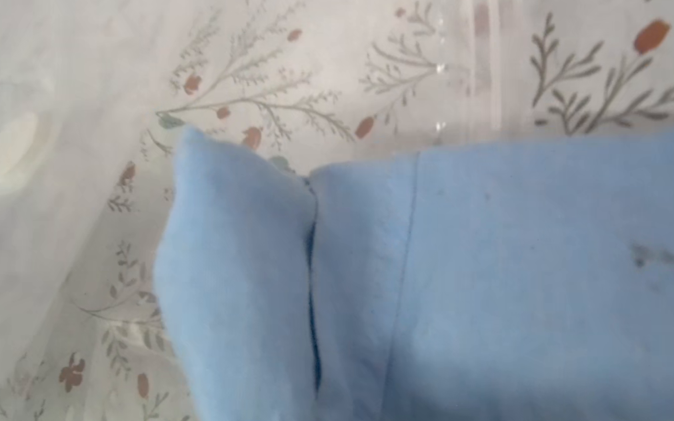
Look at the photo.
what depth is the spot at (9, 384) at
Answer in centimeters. 21.2cm
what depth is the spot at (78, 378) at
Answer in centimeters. 19.0cm
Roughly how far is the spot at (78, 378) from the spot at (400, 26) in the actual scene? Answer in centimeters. 19.7cm
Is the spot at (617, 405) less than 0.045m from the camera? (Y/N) N
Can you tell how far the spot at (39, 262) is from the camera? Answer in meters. 0.235m
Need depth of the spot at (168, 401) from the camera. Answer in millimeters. 164mm
